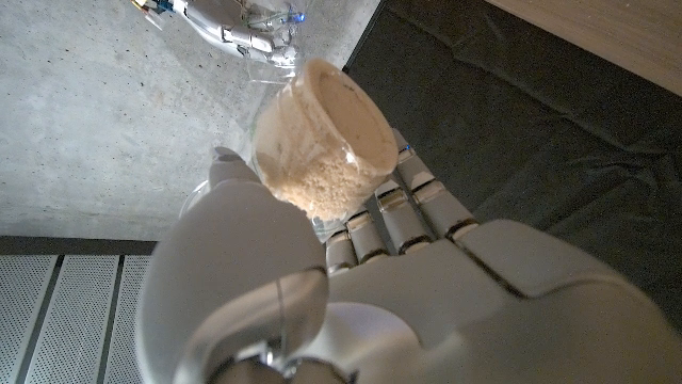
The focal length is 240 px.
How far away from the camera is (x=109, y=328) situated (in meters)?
1.002

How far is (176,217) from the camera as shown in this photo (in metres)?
1.256

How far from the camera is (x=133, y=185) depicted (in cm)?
103.2

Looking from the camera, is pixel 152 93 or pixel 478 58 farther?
pixel 152 93

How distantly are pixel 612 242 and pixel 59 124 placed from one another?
1410 millimetres

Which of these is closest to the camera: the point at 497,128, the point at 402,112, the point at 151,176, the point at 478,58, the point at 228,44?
the point at 228,44

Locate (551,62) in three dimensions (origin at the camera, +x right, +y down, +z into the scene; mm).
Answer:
(383, -222, 421)

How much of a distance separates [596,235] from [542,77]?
26.3 cm

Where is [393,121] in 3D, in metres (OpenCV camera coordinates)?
(0.166, -0.203, 0.680)

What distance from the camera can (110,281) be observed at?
3.587ft

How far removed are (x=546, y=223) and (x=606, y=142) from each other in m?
0.133

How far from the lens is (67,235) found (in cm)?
109.2

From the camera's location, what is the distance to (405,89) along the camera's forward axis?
0.667 m

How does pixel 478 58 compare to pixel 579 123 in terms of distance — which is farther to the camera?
pixel 478 58

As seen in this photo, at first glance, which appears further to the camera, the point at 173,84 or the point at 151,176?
the point at 151,176

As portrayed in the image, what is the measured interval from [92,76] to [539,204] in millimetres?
1196

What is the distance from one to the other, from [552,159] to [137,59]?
108.9 cm

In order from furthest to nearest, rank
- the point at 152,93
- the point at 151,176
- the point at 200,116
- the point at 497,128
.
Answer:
1. the point at 151,176
2. the point at 200,116
3. the point at 152,93
4. the point at 497,128

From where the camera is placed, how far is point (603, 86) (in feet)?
1.198

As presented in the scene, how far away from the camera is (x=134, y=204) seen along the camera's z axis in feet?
3.619

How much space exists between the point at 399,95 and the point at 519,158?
1.177 feet

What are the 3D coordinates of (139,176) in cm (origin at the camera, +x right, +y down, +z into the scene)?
(-84.4, -8.6, 101.7)

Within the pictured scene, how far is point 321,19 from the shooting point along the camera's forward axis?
2.685 feet
